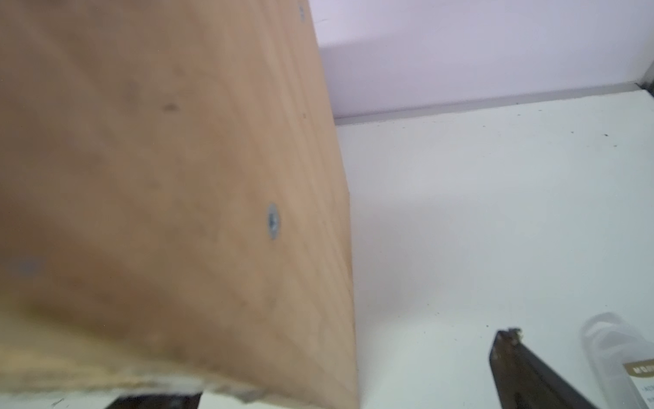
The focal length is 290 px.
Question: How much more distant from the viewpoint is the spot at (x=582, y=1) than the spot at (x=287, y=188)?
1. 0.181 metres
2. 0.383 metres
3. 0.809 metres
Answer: 1

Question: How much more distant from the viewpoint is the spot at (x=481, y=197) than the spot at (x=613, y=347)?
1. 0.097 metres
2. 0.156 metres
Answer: 1

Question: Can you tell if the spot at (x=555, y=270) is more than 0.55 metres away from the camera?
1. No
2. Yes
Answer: 1

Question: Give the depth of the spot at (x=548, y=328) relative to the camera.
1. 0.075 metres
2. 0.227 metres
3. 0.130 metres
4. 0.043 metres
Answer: 2

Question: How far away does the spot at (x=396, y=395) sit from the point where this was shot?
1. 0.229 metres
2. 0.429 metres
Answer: 1

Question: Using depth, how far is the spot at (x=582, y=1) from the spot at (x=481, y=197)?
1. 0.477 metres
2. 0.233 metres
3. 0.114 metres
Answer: 2

